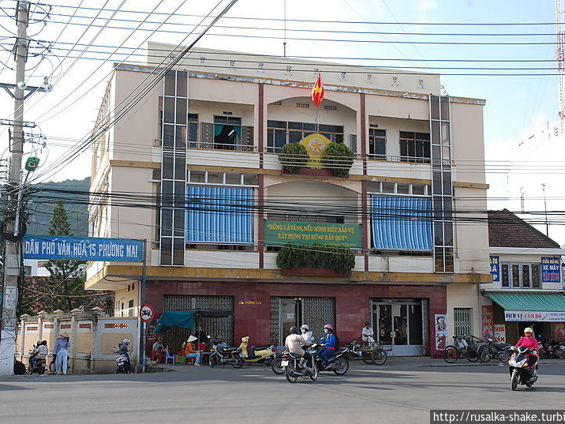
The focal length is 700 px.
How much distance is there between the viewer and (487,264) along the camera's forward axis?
33.3 metres

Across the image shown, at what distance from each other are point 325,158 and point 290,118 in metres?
3.10

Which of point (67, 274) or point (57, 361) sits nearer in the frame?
point (57, 361)

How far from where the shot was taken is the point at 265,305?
3064cm

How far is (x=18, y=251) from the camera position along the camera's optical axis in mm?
22688

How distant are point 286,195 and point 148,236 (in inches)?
260

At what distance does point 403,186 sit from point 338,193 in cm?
321

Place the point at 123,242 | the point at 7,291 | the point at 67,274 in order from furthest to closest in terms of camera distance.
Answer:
the point at 67,274 > the point at 123,242 > the point at 7,291

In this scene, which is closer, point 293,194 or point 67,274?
point 293,194

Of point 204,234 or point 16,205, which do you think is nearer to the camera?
point 16,205

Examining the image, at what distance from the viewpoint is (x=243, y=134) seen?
3237cm

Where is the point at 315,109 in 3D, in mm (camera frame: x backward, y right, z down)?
(-33437, 1561, -4891)

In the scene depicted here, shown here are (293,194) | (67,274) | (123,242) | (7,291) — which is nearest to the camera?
(7,291)

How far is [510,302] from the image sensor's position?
33.1 m

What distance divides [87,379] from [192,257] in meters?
10.1

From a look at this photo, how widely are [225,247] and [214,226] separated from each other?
1.14 metres

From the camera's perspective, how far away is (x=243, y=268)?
29891 millimetres

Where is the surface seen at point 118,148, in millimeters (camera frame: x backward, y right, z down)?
(-29031, -6777, -2646)

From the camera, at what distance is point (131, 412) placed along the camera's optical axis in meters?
12.2

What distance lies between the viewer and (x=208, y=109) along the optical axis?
105ft

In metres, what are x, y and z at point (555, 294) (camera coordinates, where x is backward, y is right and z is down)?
(-34.31, 13.38, 4.05)

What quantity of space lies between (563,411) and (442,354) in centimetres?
2065

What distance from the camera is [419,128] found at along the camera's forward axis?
34937 mm
